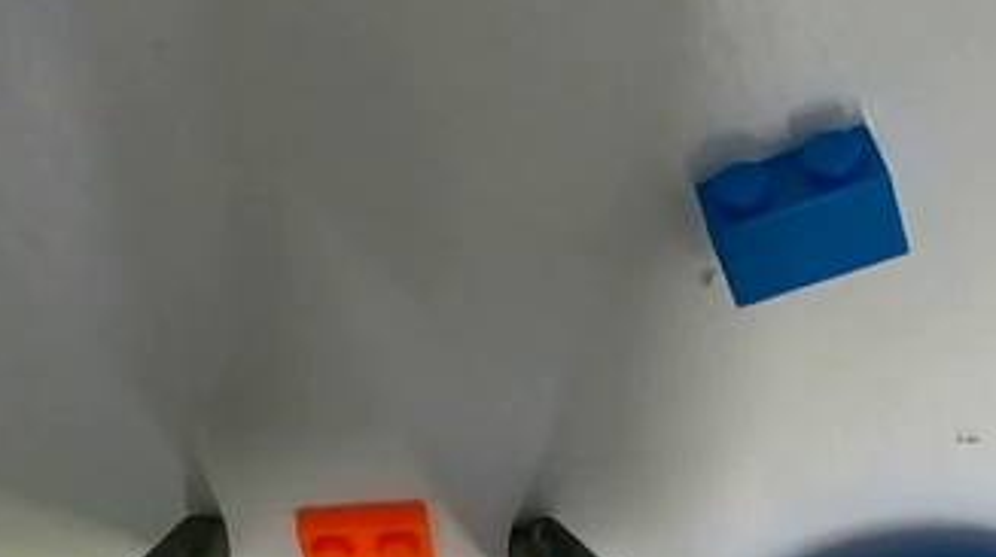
**Does the width of the tiny blue lego seen at 802,217 fall short of 30mm?**
Yes.

**answer left or right: which way must the tiny blue lego seen at 802,217 move to be horizontally centred in the image?**
Left.

